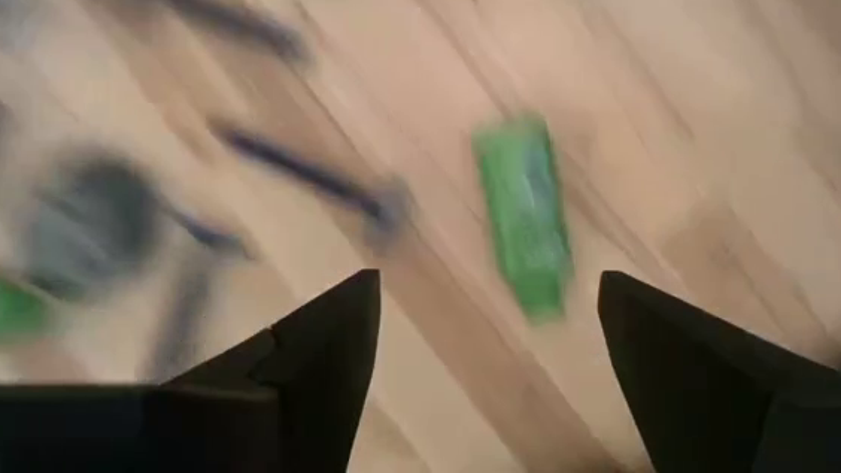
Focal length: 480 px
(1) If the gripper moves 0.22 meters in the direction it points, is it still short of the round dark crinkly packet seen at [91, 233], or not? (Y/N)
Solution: N
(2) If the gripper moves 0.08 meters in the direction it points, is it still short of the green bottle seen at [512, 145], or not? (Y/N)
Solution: Y
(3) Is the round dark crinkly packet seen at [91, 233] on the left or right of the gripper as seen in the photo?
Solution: Left for the round dark crinkly packet seen at [91, 233].
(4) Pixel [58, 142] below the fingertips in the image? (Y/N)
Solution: N.
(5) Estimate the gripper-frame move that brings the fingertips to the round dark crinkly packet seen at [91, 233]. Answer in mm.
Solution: Using the gripper's own axes, the move from the fingertips to the round dark crinkly packet seen at [91, 233] is 216 millimeters left, 56 millimeters down and 159 millimeters forward.
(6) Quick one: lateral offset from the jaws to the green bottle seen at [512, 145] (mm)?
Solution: 24 millimeters right.
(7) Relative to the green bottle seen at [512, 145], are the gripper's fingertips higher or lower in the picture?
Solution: In the picture, the gripper's fingertips appear lower than the green bottle seen at [512, 145].
